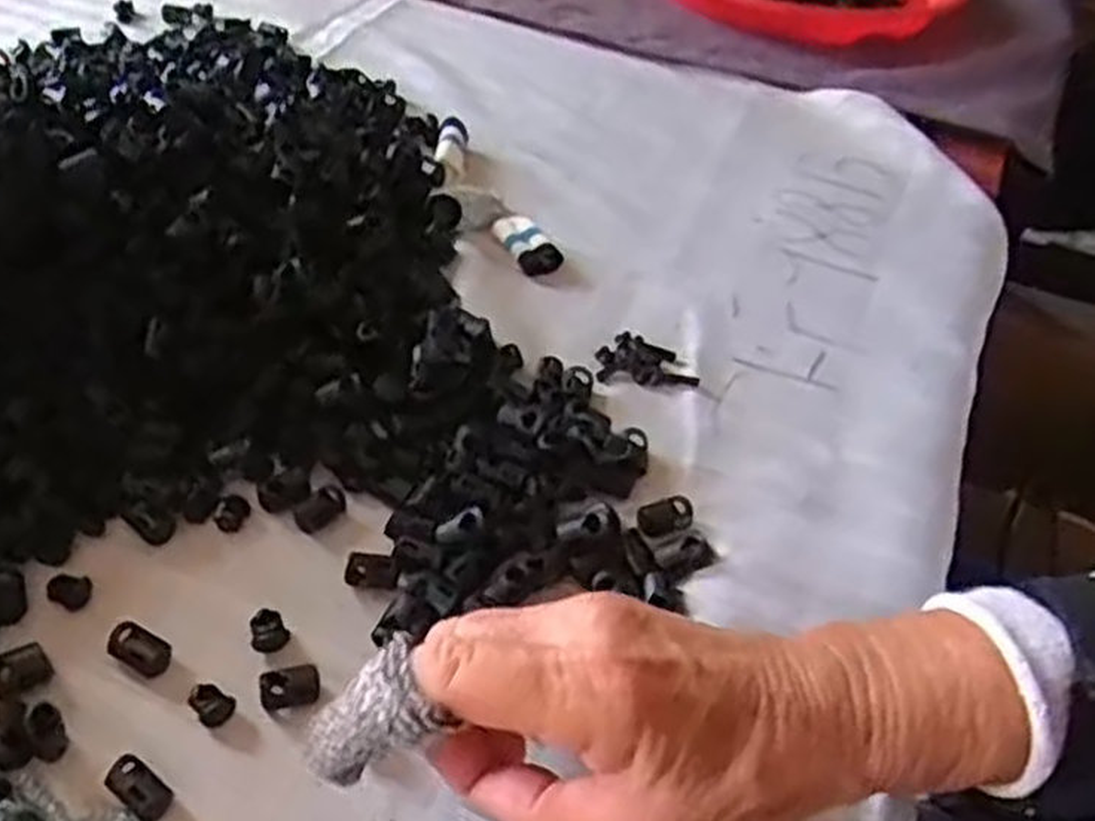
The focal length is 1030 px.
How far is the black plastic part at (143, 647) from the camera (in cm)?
34.8
